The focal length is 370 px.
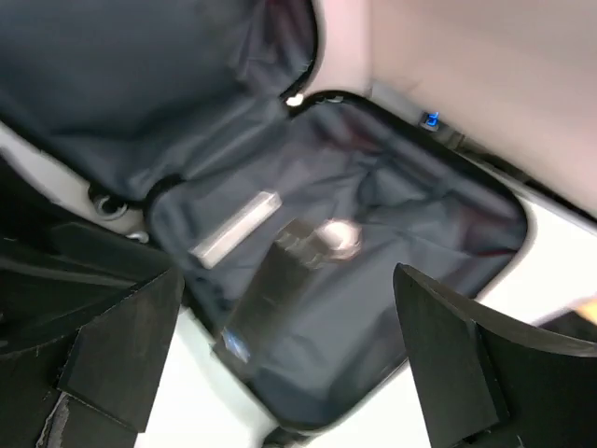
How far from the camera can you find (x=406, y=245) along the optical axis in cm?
54.3

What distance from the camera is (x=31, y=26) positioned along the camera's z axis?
383 millimetres

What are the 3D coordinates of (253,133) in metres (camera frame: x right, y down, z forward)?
(-0.077, -0.151, 0.602)

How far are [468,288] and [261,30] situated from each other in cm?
46.0

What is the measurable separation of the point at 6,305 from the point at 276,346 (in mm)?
355

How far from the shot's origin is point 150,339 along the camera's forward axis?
0.118 metres

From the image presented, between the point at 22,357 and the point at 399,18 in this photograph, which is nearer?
the point at 22,357

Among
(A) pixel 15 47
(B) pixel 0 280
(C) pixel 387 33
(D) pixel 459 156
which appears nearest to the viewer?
(B) pixel 0 280

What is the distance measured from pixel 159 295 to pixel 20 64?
1.395 ft

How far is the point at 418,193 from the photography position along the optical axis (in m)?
0.570

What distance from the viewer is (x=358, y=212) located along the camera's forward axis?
596 millimetres

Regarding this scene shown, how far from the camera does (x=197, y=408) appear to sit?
18.24 inches

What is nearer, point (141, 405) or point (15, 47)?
point (141, 405)

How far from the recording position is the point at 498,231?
18.90 inches

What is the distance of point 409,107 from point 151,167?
513mm

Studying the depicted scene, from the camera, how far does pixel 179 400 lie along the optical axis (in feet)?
1.545

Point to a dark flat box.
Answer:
(266, 302)

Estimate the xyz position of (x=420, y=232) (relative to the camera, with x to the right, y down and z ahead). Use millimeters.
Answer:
(179, 9, 551)
